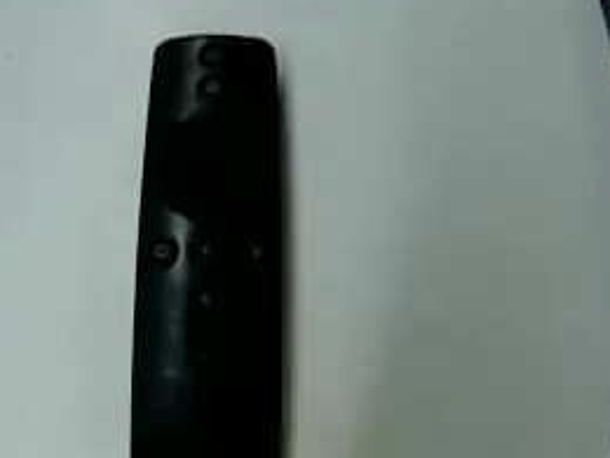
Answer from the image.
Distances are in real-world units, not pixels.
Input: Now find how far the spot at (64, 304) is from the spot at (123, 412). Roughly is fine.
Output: 35 mm
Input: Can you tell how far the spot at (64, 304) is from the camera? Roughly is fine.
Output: 128 mm
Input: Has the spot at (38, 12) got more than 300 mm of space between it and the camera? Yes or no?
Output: no
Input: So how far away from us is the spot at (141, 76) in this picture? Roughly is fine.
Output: 149 mm
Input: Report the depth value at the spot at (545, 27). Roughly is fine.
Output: 180 mm
